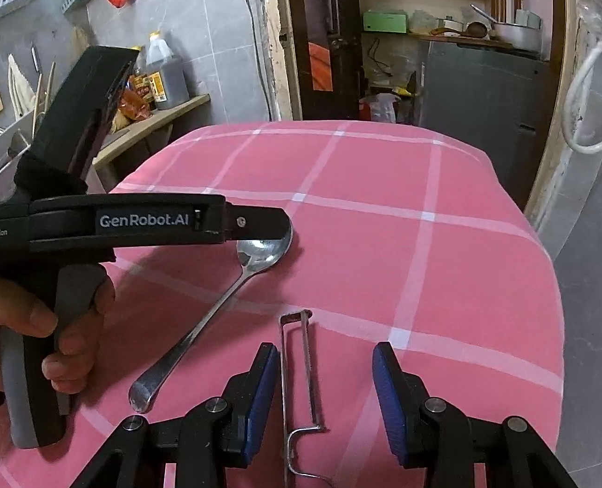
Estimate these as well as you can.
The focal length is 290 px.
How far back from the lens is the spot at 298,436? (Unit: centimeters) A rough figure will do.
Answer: 9 cm
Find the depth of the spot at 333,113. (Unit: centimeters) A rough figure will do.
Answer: 139 cm
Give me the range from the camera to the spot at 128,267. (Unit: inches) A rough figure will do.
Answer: 8 in
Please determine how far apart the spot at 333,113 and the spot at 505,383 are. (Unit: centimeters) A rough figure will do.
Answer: 150 cm
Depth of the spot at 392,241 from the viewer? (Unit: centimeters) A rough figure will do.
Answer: 18 cm
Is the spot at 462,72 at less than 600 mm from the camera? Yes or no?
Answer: no
